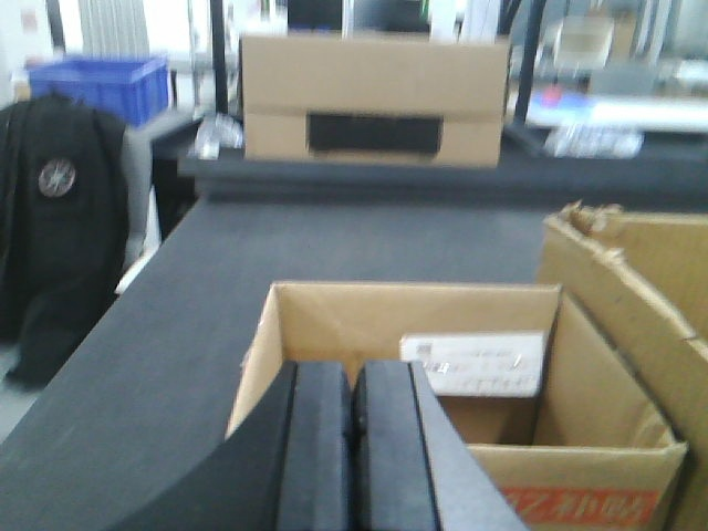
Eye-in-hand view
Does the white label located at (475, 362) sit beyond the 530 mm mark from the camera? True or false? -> False.
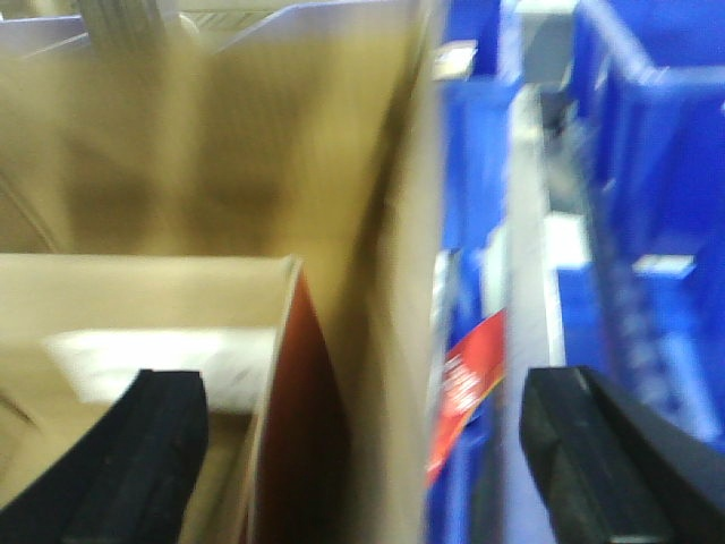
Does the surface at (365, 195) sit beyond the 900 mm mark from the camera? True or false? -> False.
